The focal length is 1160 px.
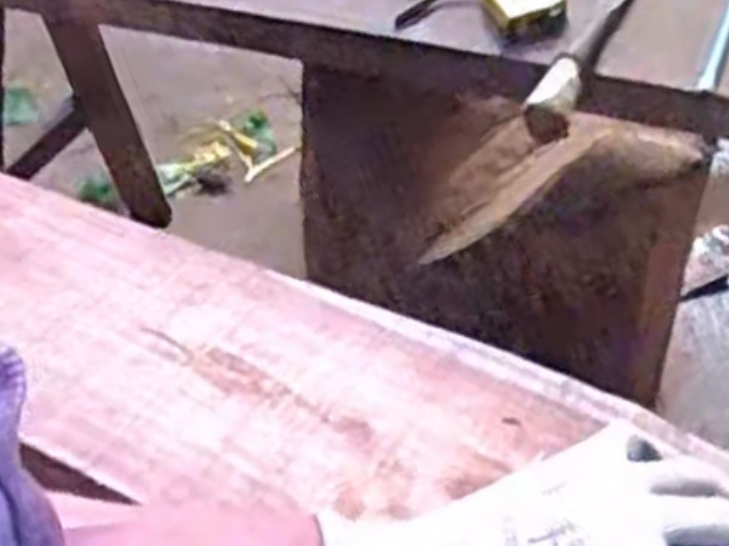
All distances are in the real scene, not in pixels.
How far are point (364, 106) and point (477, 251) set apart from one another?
15.7cm

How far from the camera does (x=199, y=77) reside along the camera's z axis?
166.0 cm

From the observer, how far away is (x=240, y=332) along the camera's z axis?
0.556 meters

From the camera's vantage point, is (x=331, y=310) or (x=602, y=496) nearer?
(x=602, y=496)

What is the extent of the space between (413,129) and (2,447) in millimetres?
539

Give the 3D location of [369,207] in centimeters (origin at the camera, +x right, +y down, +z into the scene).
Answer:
(0.4, -5.2, 91.4)

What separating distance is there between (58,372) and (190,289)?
0.074 meters

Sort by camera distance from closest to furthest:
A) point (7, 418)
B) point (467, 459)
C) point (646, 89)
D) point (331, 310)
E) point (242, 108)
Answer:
point (7, 418), point (467, 459), point (331, 310), point (646, 89), point (242, 108)

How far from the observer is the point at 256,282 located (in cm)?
58.2

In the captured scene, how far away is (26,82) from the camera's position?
1681 mm

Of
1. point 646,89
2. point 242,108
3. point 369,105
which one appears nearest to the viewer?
point 646,89

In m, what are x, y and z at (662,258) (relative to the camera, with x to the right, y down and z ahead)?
(0.244, -0.012, 0.937)

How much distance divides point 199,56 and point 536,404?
1.237m

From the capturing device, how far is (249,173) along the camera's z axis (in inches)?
58.38

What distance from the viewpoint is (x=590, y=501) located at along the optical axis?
407mm

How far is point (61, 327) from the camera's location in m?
0.571

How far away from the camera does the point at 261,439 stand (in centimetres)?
51.2

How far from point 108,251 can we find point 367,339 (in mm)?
153

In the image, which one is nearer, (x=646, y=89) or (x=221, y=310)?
(x=221, y=310)

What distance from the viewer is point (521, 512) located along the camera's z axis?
41.4 centimetres

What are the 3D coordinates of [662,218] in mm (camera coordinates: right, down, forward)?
(238, -44, 913)

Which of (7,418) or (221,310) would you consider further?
(221,310)

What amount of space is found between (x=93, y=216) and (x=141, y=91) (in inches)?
43.01
